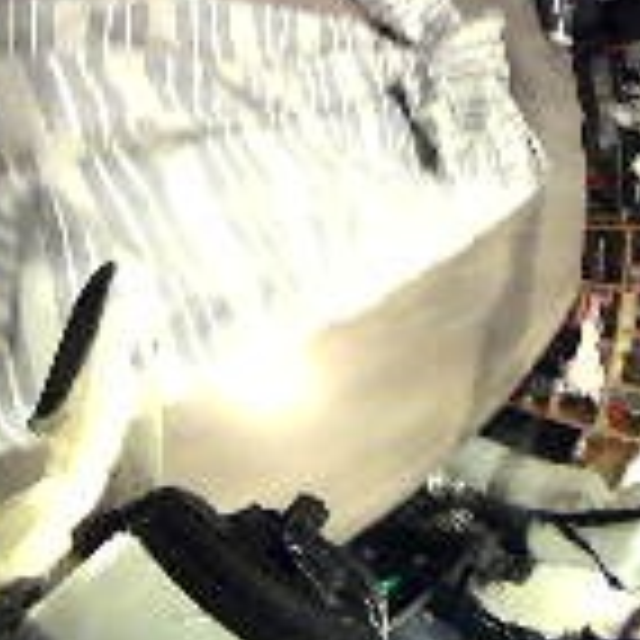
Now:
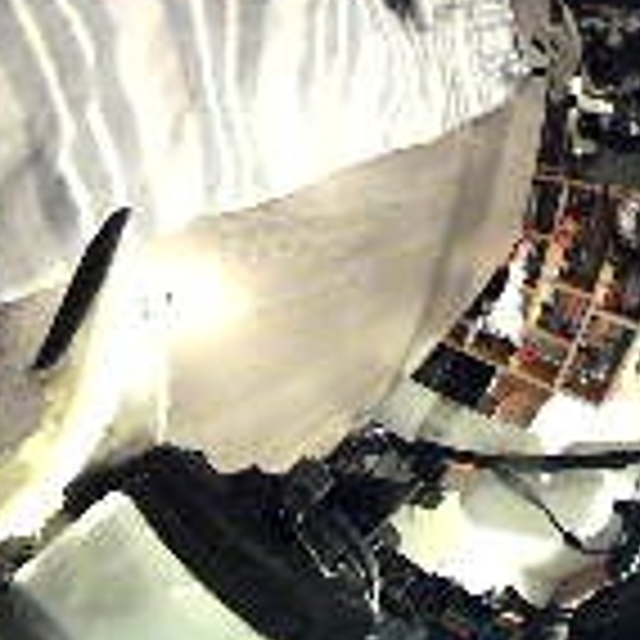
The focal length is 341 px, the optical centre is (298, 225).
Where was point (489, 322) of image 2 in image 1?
[567, 382]
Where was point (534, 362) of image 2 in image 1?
[622, 418]
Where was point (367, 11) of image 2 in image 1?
[405, 179]
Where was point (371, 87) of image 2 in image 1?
[413, 226]
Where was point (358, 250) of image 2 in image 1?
[412, 326]
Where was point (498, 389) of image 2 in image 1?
[586, 452]
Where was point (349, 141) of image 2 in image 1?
[401, 264]
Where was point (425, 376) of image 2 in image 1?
[508, 445]
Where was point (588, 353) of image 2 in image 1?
out of view
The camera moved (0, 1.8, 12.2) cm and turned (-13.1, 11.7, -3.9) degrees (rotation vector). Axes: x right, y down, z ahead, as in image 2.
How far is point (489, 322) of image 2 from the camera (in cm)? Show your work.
Same point in image 1: (567, 382)
Lens distortion: too large to triangulate
Estimated depth ≈ 155.6 cm
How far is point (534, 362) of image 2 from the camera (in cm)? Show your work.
Same point in image 1: (622, 418)
Lens distortion: too large to triangulate
Estimated depth ≈ 221.1 cm
